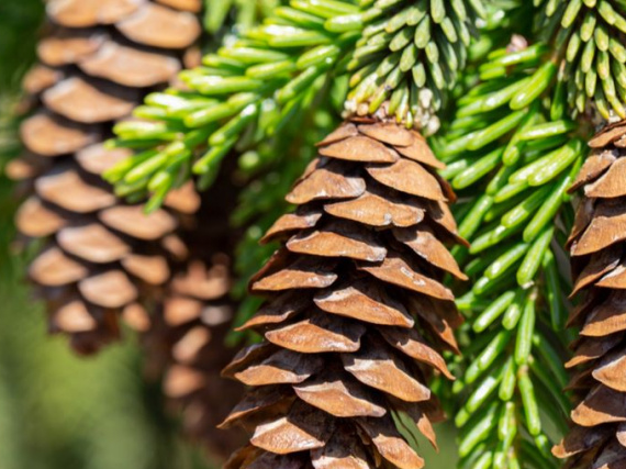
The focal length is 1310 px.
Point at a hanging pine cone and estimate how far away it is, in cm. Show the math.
Location: (200, 326)
Edge pixels: (196, 440), (222, 175)
Apparent span = sqrt((222 - 196)^2 + (440 - 175)^2) = 266 px
Actual span ≈ 4.7 cm
Depth = focal length * actual span / apparent span = 1310 * 4.7 / 266 = 23.1 cm
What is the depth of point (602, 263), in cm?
17.4
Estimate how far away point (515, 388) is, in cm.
19.1
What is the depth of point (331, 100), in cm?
21.2
